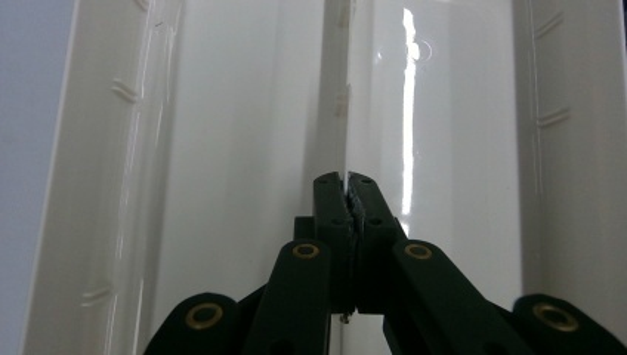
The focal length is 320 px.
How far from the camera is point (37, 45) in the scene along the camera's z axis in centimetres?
25.3

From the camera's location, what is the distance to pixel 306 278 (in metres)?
0.070

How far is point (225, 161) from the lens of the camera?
0.683ft

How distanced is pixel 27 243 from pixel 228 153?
6.67 inches

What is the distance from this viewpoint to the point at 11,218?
0.236 m

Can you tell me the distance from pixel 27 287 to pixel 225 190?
0.168m

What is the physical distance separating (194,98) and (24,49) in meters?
0.163

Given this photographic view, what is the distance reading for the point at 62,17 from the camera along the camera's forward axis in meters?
0.257

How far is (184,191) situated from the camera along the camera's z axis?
0.204 meters

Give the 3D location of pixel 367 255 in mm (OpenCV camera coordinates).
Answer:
(15, 21, 88)

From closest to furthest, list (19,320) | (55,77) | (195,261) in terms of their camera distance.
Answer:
(195,261) < (19,320) < (55,77)

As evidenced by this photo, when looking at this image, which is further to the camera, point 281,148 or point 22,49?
point 22,49

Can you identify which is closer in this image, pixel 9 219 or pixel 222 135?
pixel 222 135

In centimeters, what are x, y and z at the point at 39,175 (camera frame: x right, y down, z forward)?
(-20.7, -0.2, 24.0)

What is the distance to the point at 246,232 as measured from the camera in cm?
20.3

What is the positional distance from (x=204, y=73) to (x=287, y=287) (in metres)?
0.186

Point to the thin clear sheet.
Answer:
(343, 111)

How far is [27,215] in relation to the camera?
236mm
